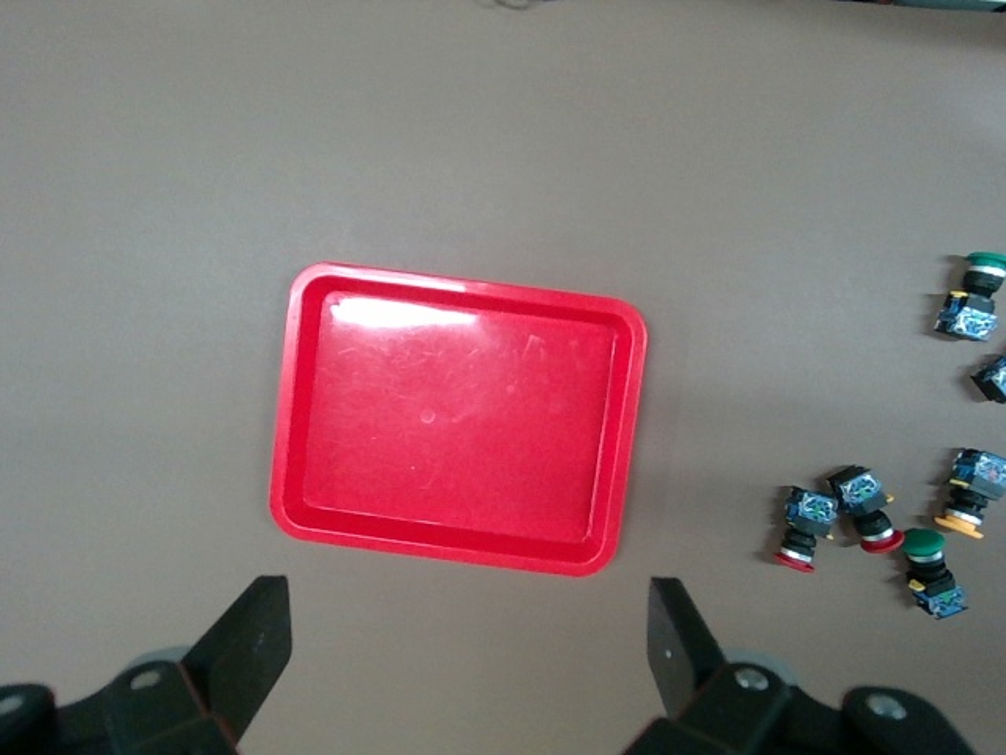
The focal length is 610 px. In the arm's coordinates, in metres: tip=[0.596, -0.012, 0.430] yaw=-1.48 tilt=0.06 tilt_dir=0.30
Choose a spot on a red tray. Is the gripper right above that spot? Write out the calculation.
Red tray: at (456, 423)
Where the gripper would land: (503, 433)
Gap right in the image ≈ -0.046 m
Gap up in the image ≈ 0.011 m
Image right, in the arm's axes = (cos(yaw), sin(yaw)) = (cos(-1.48), sin(-1.48)) = (0.091, -0.996)
Image up, in the arm's axes = (-sin(yaw), cos(yaw)) = (0.996, 0.091)
Move = gap right × image right + gap up × image up = -0.046 × (0.091, -0.996) + 0.011 × (0.996, 0.091) = (0.007, 0.047) m
Goal = tip + move = (0.596, -0.012) + (0.007, 0.047) = (0.603, 0.035) m
Distance to move = √(0.007² + 0.047²) = 0.048 m
Lined up (within 0.02 m)? 0.048 ≥ 0.02, so no
